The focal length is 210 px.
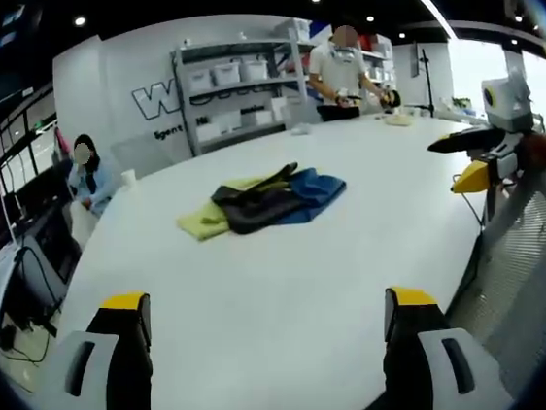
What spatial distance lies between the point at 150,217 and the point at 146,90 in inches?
96.49

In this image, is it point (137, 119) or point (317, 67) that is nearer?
point (317, 67)

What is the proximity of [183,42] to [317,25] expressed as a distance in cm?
273.8

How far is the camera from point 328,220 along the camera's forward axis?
1.138 feet

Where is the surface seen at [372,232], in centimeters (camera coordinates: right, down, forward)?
(15.5, 4.4, 29.3)

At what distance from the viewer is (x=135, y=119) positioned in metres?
2.011

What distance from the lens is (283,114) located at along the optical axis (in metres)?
2.174

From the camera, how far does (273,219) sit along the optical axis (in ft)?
1.212

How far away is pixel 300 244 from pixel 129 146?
1.251m

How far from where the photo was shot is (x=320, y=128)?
3.975 ft

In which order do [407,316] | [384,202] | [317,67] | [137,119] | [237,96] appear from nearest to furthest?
[407,316]
[384,202]
[317,67]
[137,119]
[237,96]

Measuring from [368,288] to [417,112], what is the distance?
1.994 metres

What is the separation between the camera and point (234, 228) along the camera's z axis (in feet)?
1.170

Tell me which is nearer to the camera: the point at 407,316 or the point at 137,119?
the point at 407,316

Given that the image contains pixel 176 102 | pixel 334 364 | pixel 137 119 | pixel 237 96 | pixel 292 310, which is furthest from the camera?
pixel 237 96

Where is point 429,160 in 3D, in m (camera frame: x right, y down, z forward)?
(0.492, -0.134, 0.498)

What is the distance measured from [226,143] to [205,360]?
2729mm

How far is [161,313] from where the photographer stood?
215mm

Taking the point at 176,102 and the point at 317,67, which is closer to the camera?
the point at 317,67

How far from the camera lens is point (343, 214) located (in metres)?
0.354

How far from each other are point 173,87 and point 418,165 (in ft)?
9.050

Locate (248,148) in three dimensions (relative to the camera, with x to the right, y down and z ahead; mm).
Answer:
(-124, -284, 1000)

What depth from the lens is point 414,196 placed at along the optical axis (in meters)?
0.352
